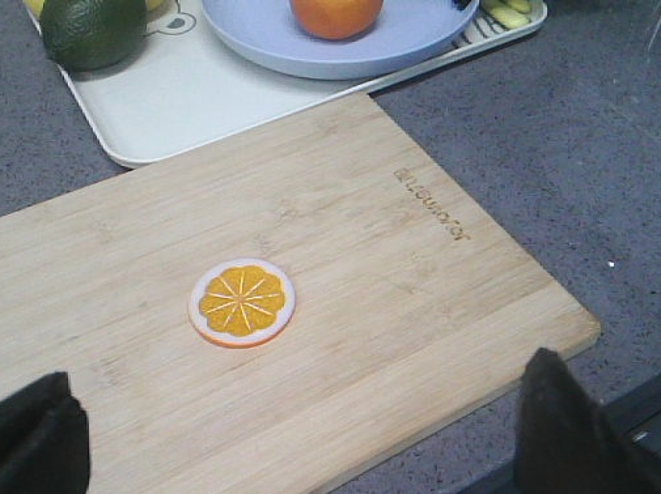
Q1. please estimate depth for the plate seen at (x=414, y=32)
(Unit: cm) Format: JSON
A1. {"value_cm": 53.1}

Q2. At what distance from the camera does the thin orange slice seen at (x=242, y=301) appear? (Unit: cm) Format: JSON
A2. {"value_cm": 34.6}

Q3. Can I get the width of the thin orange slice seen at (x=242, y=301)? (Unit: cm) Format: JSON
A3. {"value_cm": 5.6}

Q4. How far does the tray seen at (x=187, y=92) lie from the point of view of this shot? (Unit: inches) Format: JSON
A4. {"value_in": 19.3}

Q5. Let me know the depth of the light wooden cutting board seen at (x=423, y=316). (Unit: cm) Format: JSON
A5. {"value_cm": 34.2}

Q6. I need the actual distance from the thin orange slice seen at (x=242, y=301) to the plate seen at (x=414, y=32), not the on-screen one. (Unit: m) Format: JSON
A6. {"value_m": 0.310}

